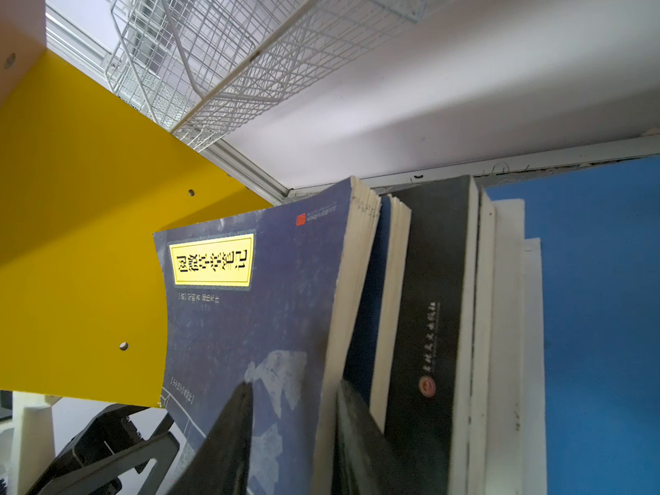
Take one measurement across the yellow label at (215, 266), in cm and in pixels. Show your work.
Real size ≈ 2.9 cm
Opposite edges: (211, 238), (218, 285)
Size in pixels = √((218 − 211)² + (285 − 238)²) = 48 px
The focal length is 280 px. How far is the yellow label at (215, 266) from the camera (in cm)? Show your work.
Depth = focal length × real size ÷ size in pixels = 280 × 2.9 ÷ 48 = 16.9 cm
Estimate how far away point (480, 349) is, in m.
0.098
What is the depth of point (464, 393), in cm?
9.1
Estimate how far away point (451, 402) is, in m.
0.089
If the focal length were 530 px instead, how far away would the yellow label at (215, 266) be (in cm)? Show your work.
Depth = focal length × real size ÷ size in pixels = 530 × 2.9 ÷ 48 = 32.0 cm
